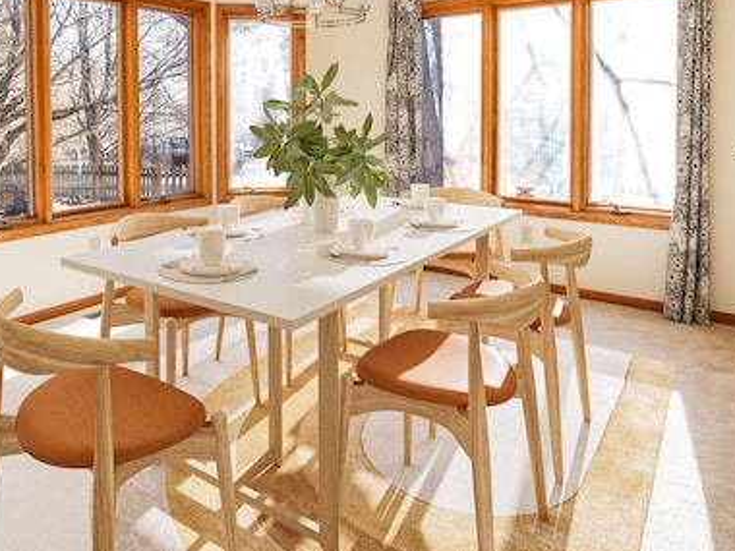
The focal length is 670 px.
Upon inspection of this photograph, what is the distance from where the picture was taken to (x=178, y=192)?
520 cm

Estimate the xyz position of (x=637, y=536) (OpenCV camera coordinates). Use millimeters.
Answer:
(829, 804, 2209)

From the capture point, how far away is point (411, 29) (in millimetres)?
5210

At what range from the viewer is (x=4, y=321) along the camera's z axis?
1415 millimetres

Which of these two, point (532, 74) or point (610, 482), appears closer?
point (610, 482)

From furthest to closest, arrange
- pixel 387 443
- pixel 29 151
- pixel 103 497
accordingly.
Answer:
pixel 29 151 → pixel 387 443 → pixel 103 497

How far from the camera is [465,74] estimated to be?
17.5 feet

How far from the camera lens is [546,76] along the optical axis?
499 cm

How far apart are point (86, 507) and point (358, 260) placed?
4.03 ft

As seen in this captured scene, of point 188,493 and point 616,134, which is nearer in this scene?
point 188,493

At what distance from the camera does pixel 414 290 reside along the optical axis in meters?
4.88

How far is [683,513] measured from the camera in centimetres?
235

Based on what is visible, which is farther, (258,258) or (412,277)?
(412,277)

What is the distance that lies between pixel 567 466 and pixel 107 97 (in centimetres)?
378

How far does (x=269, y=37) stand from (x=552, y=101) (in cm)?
229

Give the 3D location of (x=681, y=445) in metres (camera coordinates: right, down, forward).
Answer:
(1.24, 0.67, 2.82)

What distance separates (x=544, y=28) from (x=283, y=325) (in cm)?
414

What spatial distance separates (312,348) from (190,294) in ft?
6.71

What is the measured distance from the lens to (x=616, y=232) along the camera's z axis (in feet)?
15.9

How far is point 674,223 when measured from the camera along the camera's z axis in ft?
14.6

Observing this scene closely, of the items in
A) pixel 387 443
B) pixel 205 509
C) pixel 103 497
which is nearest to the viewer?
pixel 103 497

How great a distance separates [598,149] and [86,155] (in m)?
3.62

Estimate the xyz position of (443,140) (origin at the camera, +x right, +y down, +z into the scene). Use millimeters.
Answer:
(615, -1111, 5484)
